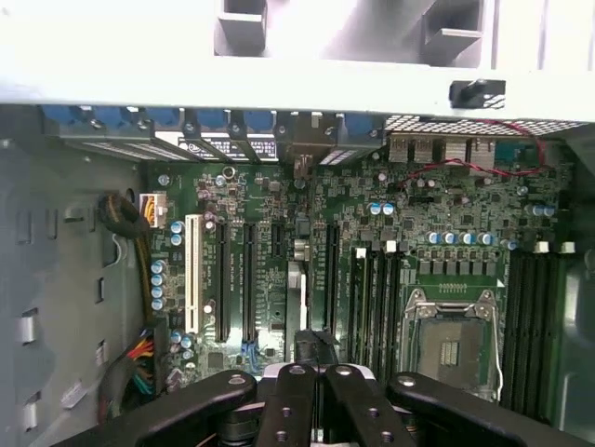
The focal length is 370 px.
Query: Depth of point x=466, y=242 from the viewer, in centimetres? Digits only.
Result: 27.3
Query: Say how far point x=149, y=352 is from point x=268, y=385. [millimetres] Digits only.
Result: 181
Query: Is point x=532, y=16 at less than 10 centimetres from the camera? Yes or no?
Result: no
